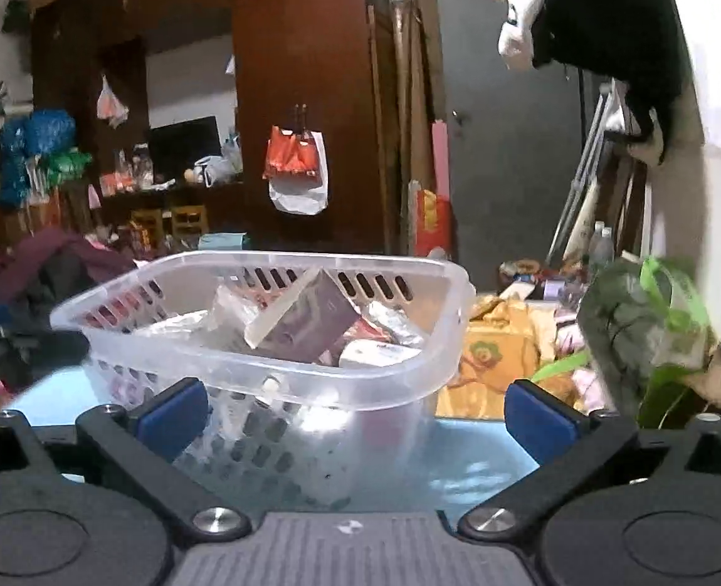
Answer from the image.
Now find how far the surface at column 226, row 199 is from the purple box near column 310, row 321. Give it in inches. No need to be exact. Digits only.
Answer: 99
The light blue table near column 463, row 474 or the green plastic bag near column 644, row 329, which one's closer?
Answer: light blue table
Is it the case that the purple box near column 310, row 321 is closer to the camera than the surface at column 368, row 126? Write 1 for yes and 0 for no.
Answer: 1
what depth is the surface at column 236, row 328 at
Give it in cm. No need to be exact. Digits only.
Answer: 32
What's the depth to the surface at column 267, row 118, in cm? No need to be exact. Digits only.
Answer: 236
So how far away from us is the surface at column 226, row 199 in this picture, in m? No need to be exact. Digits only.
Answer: 2.61
